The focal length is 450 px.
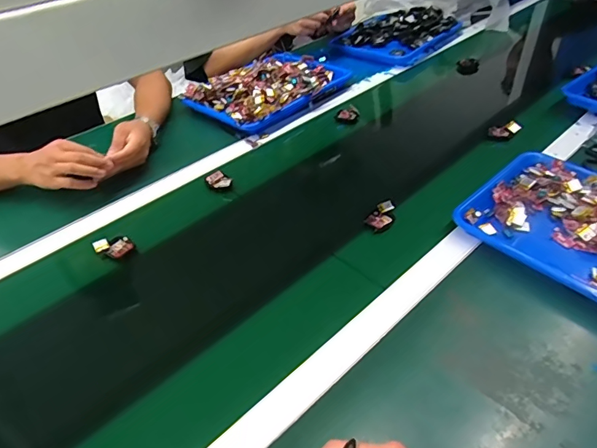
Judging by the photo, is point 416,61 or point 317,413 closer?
point 317,413

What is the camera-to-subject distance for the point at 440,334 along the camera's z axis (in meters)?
0.503

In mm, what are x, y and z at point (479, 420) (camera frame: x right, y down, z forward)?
(180, 194, 443)

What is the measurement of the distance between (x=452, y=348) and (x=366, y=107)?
7.364 feet

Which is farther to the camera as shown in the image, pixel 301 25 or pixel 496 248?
pixel 301 25

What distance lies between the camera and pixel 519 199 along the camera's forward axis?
2.181 feet

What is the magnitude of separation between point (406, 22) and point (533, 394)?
107.2cm

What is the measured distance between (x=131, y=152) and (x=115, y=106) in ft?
4.535

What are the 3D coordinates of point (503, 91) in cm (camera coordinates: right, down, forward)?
(82.3, -53.1, 179.3)

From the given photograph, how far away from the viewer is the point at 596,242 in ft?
1.952

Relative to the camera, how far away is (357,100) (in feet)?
8.442

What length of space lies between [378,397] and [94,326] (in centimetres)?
85.1

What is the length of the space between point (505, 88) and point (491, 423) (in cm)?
164.4

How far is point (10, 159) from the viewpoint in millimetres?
740

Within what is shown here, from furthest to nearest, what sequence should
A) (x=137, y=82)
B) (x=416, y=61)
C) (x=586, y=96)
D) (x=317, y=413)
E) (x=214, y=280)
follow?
(x=214, y=280)
(x=416, y=61)
(x=137, y=82)
(x=586, y=96)
(x=317, y=413)

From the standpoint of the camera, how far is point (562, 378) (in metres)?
0.472

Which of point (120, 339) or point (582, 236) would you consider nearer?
point (582, 236)

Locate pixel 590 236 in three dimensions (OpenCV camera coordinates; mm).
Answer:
(391, 17, 600)

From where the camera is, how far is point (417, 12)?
1268 mm

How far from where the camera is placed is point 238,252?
145.9 centimetres

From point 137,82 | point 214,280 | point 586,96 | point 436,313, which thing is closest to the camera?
point 436,313

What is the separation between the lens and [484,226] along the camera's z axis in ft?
2.094

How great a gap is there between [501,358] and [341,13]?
90.2 centimetres
